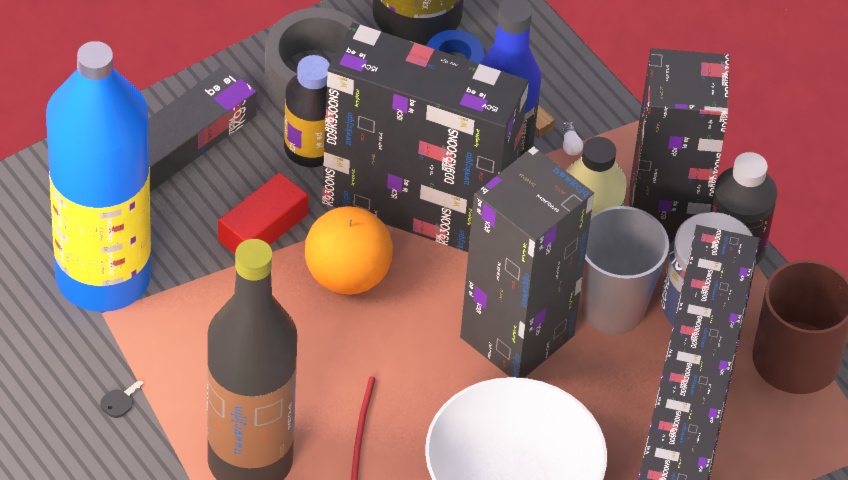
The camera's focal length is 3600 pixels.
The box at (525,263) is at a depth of ten feet.
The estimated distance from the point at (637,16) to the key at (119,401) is five feet.
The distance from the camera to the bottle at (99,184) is ten feet.
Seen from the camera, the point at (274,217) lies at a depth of eleven feet.
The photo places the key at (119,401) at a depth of eleven feet.
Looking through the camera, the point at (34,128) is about fourteen feet away.
